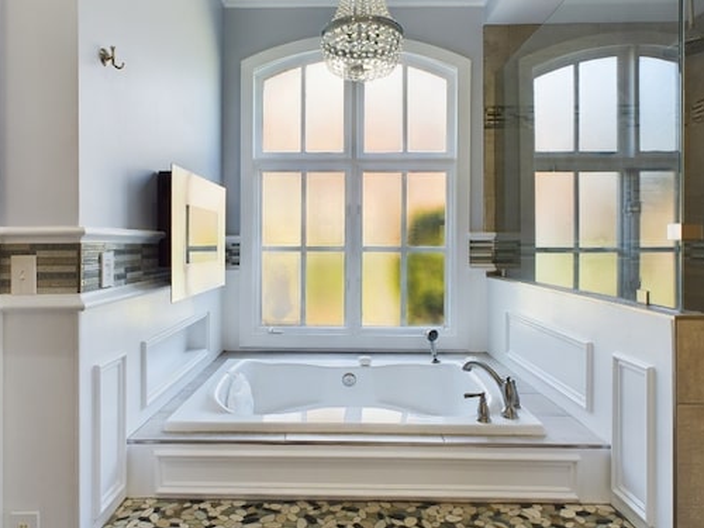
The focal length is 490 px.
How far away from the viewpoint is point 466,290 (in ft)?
10.2

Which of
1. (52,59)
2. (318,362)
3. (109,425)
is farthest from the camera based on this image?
(318,362)

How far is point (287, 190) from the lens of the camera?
10.2 feet

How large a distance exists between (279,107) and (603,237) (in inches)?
79.6

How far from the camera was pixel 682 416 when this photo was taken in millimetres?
1480

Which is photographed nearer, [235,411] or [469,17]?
[235,411]

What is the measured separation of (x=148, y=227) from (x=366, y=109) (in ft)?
5.64

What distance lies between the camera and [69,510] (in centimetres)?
143

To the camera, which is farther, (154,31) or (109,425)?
(154,31)

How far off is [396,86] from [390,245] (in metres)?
1.01

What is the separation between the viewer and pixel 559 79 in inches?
96.6

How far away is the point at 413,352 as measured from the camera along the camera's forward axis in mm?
3098

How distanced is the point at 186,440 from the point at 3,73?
1.31 meters

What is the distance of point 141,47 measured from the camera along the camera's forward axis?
1.76 metres

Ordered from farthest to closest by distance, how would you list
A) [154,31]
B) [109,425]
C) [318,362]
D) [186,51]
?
1. [318,362]
2. [186,51]
3. [154,31]
4. [109,425]

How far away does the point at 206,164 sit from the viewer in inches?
106

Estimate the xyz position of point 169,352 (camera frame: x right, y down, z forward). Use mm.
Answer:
(-890, 429, 2394)

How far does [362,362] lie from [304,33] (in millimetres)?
2031

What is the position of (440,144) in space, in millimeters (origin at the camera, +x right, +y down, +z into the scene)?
(556, -763, 3124)

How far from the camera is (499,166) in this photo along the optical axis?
9.99 ft

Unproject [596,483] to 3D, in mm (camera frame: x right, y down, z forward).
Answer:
(846, 759, 1804)

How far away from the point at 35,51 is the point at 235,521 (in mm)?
1561

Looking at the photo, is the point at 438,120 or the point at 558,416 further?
the point at 438,120
